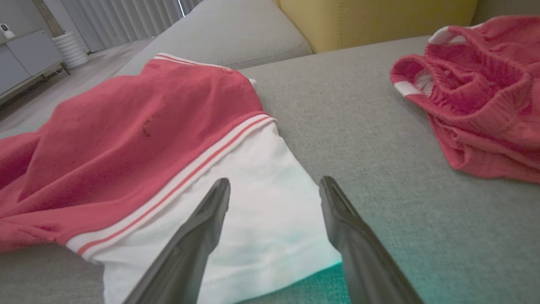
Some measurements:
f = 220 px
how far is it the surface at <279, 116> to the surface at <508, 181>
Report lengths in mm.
161
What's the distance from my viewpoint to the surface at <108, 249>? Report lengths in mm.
121
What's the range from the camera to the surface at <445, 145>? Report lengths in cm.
14.5
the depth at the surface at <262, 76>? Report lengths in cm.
29.6
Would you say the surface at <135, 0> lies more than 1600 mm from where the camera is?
Yes.
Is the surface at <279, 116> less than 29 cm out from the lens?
Yes.
